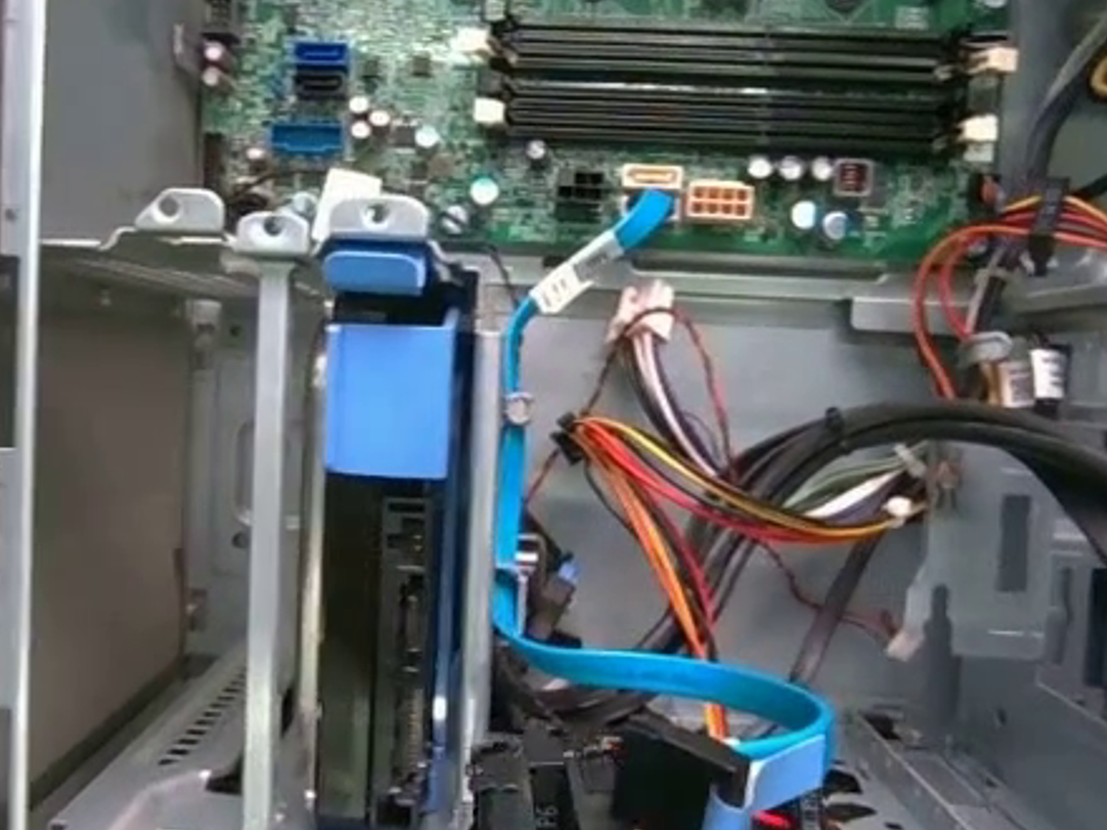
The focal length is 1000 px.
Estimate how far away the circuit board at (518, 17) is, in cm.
29.9
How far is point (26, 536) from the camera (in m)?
0.169
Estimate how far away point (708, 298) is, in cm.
31.9
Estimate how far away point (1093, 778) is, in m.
0.244
